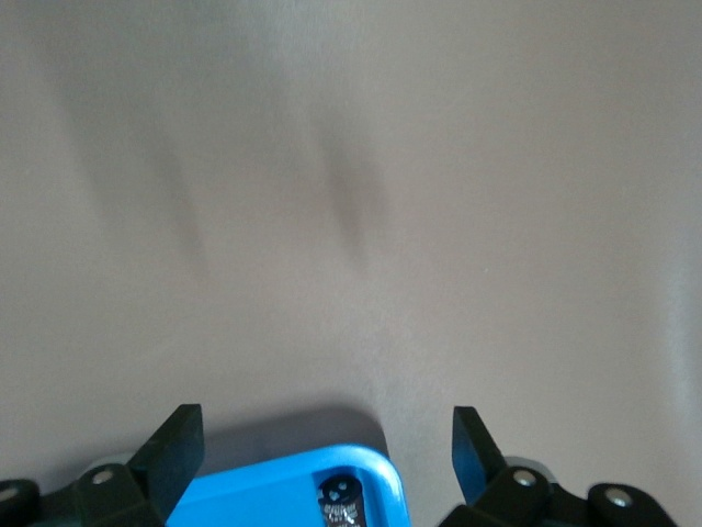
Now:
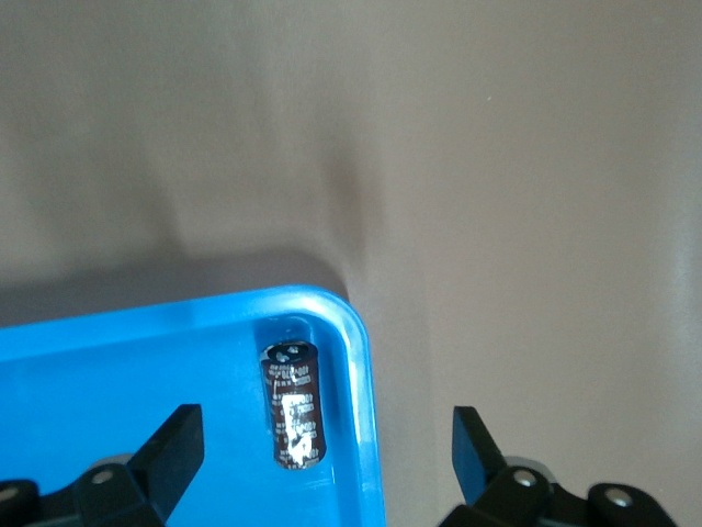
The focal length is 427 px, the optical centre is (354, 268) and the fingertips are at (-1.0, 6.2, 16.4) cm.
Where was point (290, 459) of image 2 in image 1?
out of view
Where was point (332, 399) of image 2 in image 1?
[377, 524]
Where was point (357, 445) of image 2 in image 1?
out of view
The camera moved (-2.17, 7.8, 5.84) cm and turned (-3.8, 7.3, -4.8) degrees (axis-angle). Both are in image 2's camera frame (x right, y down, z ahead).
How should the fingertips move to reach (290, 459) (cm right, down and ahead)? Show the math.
Same point in image 1: out of view, so can't triangulate
Depth ≈ 21.6 cm
Right of the camera = (x - centre x) · depth / focal length = (290 - 354) · 21.6 / 427 = -3.2 cm
Down from the camera = (y - centre y) · depth / focal length = (459 - 268) · 21.6 / 427 = 9.7 cm
From the fingertips = (right, down, depth) - fingertips = (-3.2, 9.7, 21.6) - (-1.0, 6.2, 16.4) = (-2.2, 3.5, 5.2) cm
Between the fingers? no
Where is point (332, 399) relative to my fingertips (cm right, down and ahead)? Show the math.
Same point in image 1: (377, 524)
Lens distortion: small
With the camera's turn undone = (377, 524) rotated by (3.8, -7.3, 4.8) degrees = (303, 487)
Shift in y = 487 - 399 = 88 px
Pixels from centre = 487 - 268 = 219 px
Depth = (focal length · move down - pixels from centre · move ahead) / shift = (427 · 7.8 - 219 · 5.84) / 88 = (3330.6 - 1278.96) / 88 = 2051.64 / 88 = 23.3 cm
Right of the camera = (x - centre x) · depth / focal length = (332 - 354) · 23.3 / 427 = -1.2 cm
Down from the camera = (y - centre y) · depth / focal length = (399 - 268) · 23.3 / 427 = 7.1 cm
From the fingertips = (right, down, depth) - fingertips = (-1.2, 7.1, 23.3) - (-1.0, 6.2, 16.4) = (-0.2, 0.9, 6.9) cm
Between the fingers? no
